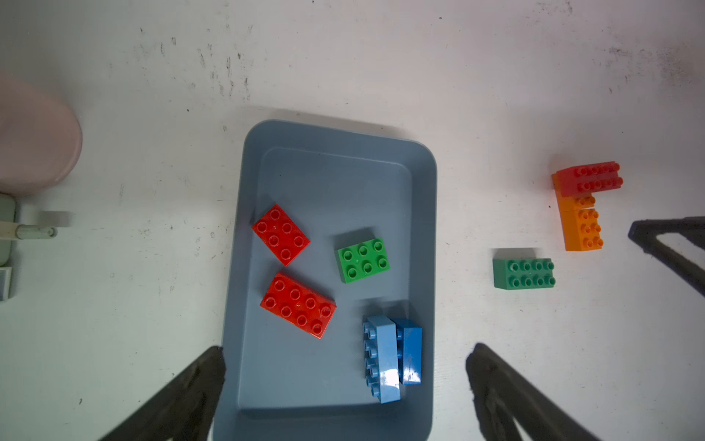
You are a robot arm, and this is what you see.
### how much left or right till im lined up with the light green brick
Right by 14 millimeters

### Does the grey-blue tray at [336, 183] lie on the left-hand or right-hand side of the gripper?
Left

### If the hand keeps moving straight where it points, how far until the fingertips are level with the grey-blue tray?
Approx. 192 millimeters

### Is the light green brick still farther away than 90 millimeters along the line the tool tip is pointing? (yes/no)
Yes

